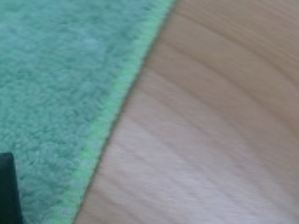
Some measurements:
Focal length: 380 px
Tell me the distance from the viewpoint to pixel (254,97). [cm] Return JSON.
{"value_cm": 11.8}
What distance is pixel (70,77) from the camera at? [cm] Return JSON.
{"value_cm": 11.9}
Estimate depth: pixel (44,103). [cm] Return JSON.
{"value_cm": 11.5}
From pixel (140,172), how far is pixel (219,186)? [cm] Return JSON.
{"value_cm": 2.3}
